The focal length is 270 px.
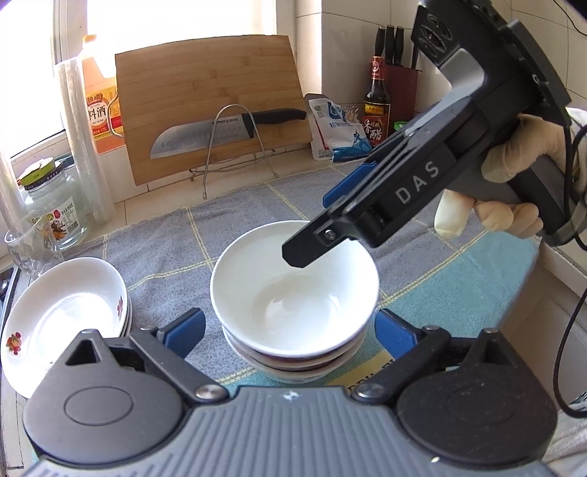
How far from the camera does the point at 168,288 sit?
0.294 metres

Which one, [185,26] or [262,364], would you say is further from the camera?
[185,26]

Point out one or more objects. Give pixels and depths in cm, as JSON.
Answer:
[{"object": "grey checked cloth", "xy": [165, 250], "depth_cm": 34.4}, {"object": "bamboo cutting board", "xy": [209, 110], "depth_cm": 42.9}, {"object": "knife", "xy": [220, 132], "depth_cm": 44.1}, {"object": "packet", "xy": [338, 132], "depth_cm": 57.2}]

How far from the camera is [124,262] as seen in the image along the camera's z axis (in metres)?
0.327

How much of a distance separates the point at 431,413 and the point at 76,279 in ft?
1.165

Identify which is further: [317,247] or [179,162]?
[179,162]

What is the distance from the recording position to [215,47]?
40.3 centimetres

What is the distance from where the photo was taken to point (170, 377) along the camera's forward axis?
65mm

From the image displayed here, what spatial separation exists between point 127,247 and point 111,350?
0.330 meters

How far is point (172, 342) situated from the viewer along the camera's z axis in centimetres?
10.0

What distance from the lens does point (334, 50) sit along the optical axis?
1.780ft

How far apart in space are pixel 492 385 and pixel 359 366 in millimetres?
185

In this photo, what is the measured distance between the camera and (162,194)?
49.0cm

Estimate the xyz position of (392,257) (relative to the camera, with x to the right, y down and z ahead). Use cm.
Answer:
(12.9, 1.4, 33.2)

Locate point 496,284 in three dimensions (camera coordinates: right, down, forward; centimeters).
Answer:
(27.0, 5.1, 28.2)

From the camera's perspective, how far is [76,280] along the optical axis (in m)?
0.253

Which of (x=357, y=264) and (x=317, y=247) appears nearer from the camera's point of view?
(x=317, y=247)

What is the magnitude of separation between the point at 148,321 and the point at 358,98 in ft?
2.347
